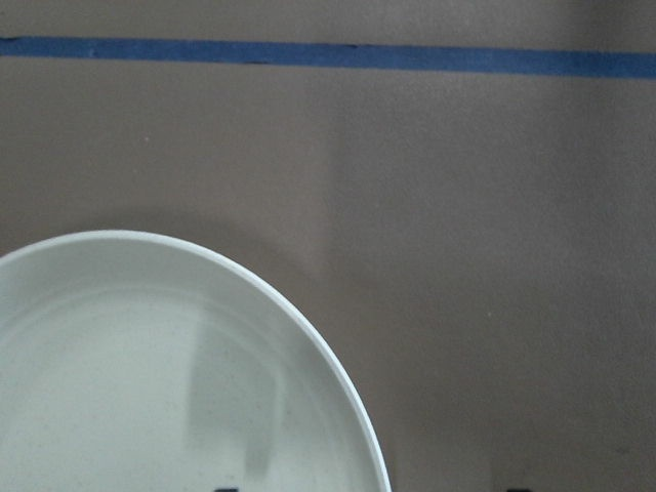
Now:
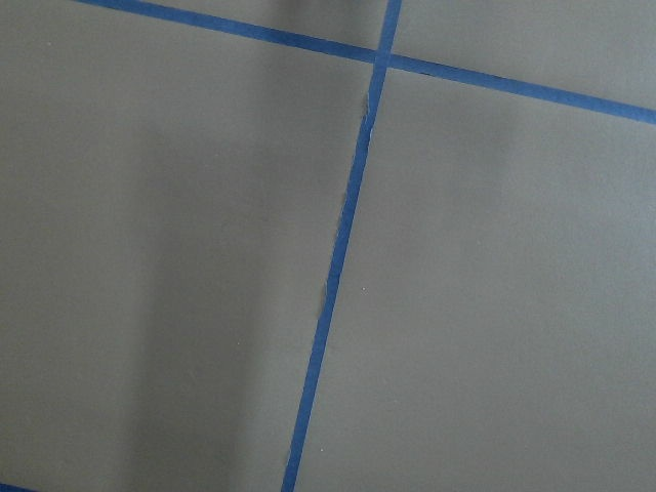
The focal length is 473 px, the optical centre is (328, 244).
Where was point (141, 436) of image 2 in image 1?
out of view
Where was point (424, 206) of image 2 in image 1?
out of view
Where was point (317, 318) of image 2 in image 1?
out of view
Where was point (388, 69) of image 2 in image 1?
out of view
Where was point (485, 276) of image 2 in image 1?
out of view
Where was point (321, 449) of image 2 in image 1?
out of view
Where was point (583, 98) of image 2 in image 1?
out of view
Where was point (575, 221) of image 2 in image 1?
out of view
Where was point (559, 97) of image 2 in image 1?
out of view
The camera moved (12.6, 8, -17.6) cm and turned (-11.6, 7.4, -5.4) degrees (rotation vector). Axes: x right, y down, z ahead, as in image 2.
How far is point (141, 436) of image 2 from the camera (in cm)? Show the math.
Same point in image 1: out of view, so can't triangulate
Depth ~ 38.9 cm
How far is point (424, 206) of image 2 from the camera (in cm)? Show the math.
Same point in image 1: out of view, so can't triangulate
Depth ~ 37.1 cm
